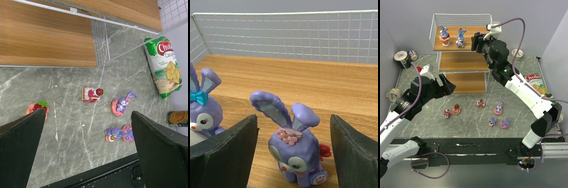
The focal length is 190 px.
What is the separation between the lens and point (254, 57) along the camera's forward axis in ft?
1.04

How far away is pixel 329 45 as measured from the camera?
260 millimetres

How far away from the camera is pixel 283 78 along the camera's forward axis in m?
0.26

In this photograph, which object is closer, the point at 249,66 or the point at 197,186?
the point at 197,186

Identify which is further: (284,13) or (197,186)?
(284,13)

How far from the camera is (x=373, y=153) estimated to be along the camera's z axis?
0.236ft

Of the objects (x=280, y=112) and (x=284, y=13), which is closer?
(x=280, y=112)

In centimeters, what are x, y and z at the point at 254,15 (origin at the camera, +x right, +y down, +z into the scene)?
(-4.0, -10.8, 27.2)

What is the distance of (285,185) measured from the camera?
0.15 metres

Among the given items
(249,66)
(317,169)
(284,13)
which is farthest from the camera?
(249,66)

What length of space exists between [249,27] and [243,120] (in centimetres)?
20.0

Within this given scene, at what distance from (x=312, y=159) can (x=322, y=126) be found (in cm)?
7.0

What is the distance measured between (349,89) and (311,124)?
0.14 metres

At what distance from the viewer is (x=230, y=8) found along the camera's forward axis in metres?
0.49

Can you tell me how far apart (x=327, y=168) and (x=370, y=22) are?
0.17 metres

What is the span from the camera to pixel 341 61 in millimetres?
268

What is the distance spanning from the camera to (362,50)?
247mm

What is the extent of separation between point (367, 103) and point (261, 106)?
0.457ft

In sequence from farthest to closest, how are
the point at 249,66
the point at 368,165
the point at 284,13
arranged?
the point at 249,66
the point at 284,13
the point at 368,165

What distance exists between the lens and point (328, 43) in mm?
256

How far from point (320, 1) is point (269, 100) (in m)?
0.36

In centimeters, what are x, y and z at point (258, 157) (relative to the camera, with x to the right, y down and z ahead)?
(-2.3, 5.8, 17.7)

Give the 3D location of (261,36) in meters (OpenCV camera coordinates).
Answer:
(-0.034, -0.087, 0.294)
